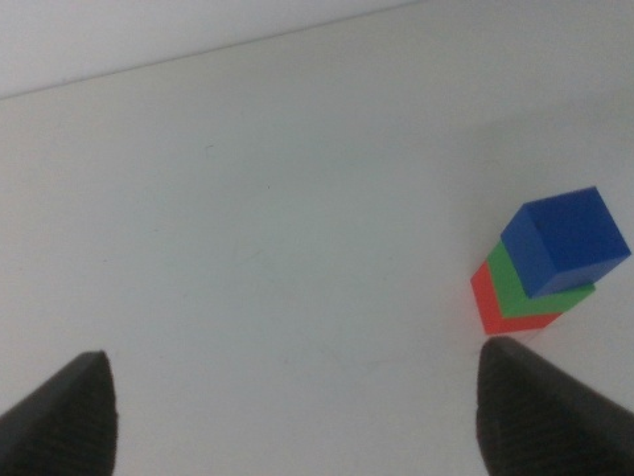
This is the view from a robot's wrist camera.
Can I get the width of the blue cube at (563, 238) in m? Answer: 0.065
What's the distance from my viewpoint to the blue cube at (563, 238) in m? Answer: 0.367
